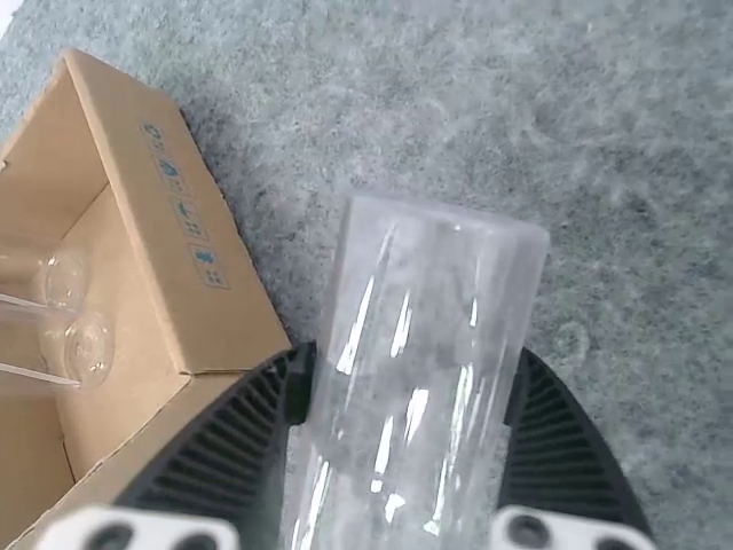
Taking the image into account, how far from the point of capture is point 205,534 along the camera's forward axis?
0.073 m

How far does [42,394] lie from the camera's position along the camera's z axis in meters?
0.270

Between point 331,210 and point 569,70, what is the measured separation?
9.6cm

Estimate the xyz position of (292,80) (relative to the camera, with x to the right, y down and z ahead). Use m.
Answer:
(-0.037, -0.086, 0.227)

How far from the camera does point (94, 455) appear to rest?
0.245m

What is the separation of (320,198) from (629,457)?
13.9cm

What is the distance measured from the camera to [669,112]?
14.8 centimetres

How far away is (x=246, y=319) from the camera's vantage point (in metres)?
0.185

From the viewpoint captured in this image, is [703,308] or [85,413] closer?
[703,308]

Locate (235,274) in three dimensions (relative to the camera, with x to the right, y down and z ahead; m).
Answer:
(-0.055, -0.001, 0.200)

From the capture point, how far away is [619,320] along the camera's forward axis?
14.4 cm

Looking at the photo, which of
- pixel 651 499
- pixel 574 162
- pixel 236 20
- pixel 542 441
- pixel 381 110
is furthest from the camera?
pixel 236 20

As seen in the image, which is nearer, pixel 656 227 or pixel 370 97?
pixel 656 227

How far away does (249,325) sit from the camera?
183mm

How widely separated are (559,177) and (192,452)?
12.8 centimetres

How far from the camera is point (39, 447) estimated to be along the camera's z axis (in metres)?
0.253

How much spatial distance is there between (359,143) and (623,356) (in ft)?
0.397

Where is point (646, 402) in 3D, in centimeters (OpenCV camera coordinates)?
(7.2, 3.4, 13.8)

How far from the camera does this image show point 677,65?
14.9 cm

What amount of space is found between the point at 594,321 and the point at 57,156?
240mm

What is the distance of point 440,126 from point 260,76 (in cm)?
10.0

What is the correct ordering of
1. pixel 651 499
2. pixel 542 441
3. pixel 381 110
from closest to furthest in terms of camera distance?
pixel 542 441 → pixel 651 499 → pixel 381 110

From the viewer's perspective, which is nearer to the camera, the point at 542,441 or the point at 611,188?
the point at 542,441
